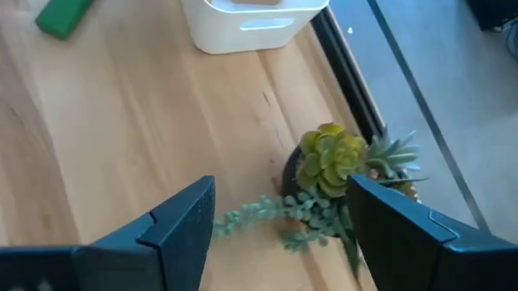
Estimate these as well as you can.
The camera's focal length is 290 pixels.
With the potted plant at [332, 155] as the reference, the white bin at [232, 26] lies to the left in the picture.
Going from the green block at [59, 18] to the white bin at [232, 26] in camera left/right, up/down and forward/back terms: 16 cm to the right, 1 cm down and 1 cm forward.
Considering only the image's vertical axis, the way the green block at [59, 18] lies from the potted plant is up.
